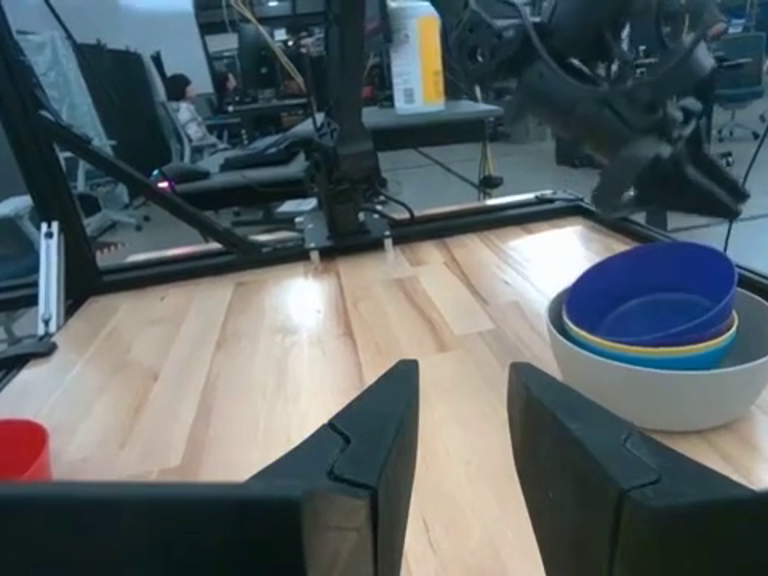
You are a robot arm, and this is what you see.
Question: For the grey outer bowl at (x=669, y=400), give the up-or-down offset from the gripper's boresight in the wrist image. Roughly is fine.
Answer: 12 cm down

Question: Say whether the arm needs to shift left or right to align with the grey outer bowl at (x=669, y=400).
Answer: right

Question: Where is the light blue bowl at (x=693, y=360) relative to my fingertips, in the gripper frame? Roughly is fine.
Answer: 16 cm right, 10 cm down and 20 cm forward

